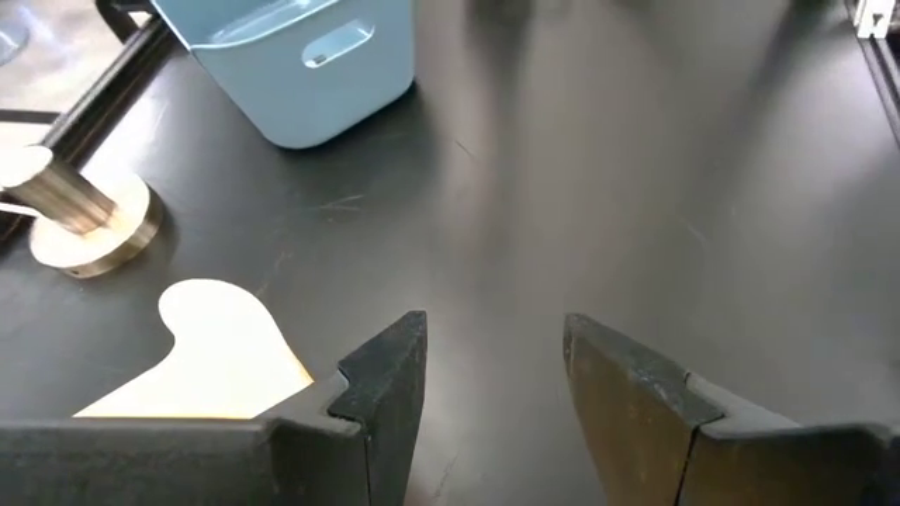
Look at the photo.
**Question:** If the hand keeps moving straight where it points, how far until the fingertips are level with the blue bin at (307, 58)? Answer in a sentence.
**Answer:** In the gripper's forward direction, the gap from the tips to the blue bin at (307, 58) measures 29.5cm.

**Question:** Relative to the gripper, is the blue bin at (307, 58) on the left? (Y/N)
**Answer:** Y

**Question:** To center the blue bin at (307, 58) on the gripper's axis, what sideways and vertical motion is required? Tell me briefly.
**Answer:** Move the gripper 12.8cm to the left and 8.2cm up.

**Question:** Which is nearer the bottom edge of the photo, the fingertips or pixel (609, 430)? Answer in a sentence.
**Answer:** Pixel (609, 430) is nearer the bottom of the photo than the fingertips.

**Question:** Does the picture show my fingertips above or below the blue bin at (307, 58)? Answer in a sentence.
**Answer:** In the picture, the fingertips are below the blue bin at (307, 58).

